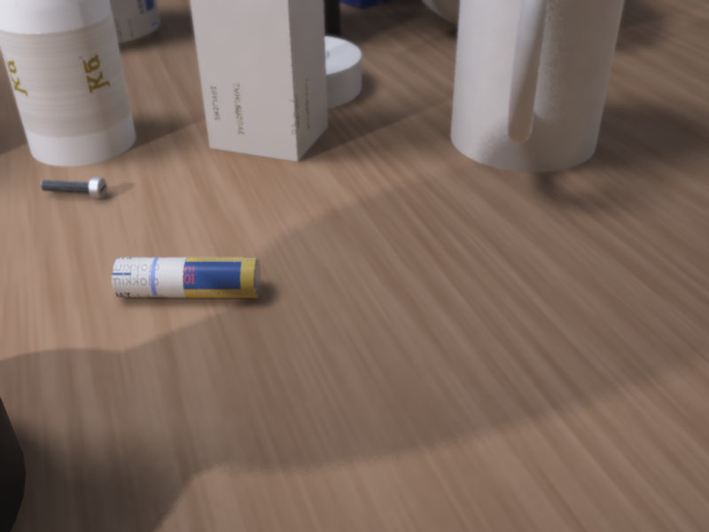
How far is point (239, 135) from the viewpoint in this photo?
35.5 cm

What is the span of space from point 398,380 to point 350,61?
0.227m

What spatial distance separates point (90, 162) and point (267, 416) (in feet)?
0.618

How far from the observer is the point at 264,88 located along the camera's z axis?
0.336 meters

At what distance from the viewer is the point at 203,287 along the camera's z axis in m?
0.261

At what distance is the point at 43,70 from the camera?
0.326 meters

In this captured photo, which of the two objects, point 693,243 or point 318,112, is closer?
point 693,243

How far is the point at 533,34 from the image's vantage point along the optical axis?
0.898 feet

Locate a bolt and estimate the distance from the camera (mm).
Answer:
(81, 187), 324 mm

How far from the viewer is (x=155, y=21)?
19.47 inches

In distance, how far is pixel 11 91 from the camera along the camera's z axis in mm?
427

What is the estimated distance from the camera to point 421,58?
46.3cm

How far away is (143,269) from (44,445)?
7.0 cm

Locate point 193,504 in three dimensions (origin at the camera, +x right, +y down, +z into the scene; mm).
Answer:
(-42, 63, 197)

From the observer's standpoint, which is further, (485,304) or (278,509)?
(485,304)

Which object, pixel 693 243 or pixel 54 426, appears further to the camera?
pixel 693 243

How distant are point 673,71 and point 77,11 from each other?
1.080ft

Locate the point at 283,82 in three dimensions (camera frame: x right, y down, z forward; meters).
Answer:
(-0.031, -0.081, 0.332)
